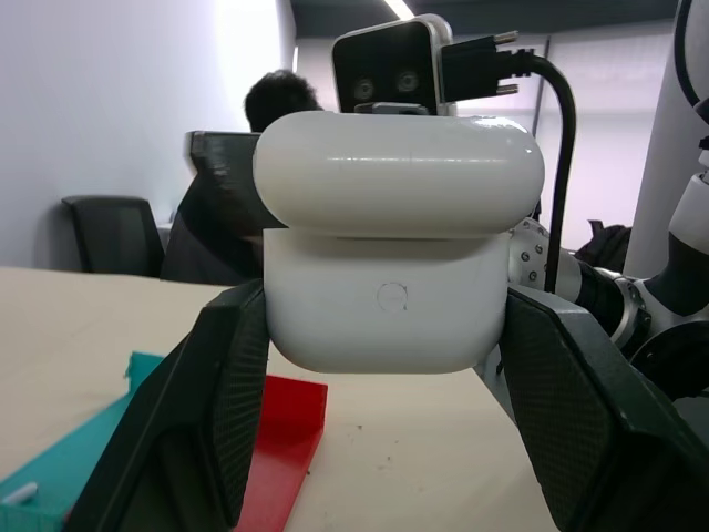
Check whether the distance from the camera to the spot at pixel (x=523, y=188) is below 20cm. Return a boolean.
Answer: true
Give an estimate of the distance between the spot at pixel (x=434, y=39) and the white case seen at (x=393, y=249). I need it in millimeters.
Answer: 114mm
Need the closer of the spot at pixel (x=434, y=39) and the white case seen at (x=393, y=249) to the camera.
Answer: the white case seen at (x=393, y=249)
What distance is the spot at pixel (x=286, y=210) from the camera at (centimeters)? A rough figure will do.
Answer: 8cm
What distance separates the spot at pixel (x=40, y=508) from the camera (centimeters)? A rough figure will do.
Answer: 22cm
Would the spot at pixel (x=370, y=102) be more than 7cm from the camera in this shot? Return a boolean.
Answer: true
